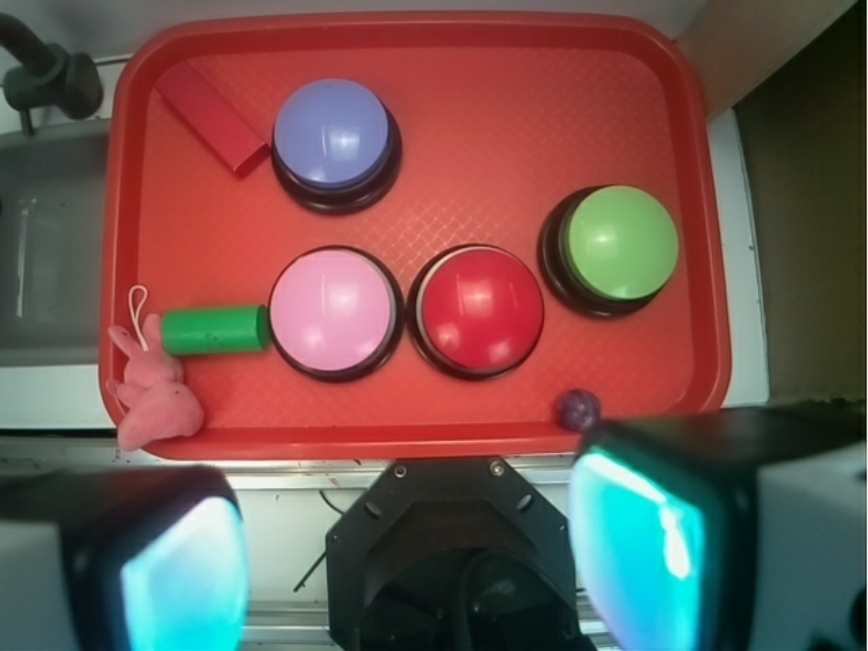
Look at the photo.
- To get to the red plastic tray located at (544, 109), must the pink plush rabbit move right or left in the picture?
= right
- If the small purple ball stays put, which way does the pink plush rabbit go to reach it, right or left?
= right
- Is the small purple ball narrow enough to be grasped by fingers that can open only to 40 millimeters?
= Yes
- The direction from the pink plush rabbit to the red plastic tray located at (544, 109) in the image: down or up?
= up
